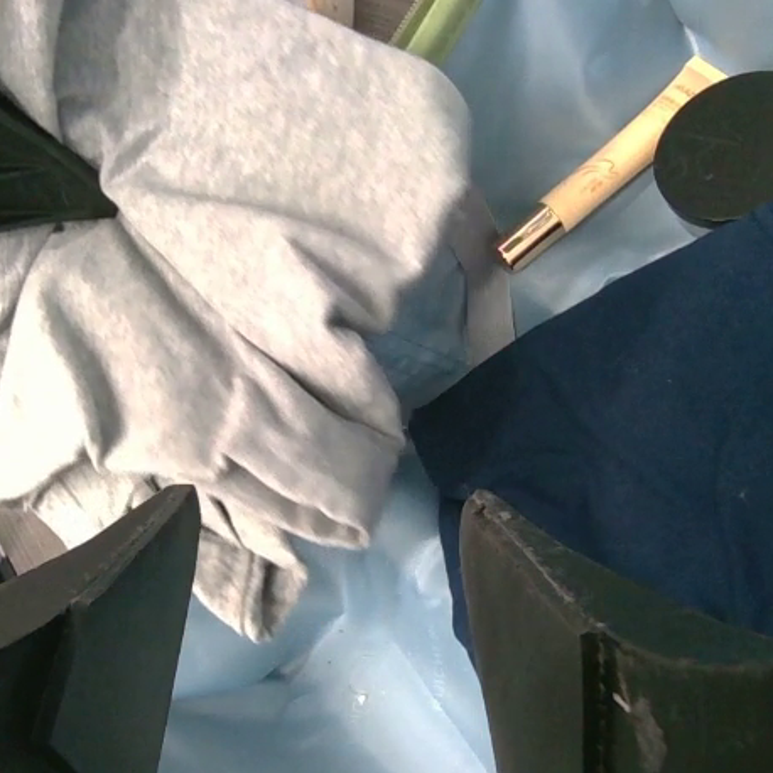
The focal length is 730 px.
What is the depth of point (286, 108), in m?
0.260
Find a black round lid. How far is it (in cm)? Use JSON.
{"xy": [748, 139], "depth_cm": 27.9}
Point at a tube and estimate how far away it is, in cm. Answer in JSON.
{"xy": [608, 169], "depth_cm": 31.1}
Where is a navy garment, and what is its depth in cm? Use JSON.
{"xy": [733, 426], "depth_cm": 25.4}
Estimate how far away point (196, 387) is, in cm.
25.3
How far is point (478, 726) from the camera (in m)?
0.319
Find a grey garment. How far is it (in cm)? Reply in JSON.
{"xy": [171, 367], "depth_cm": 25.9}
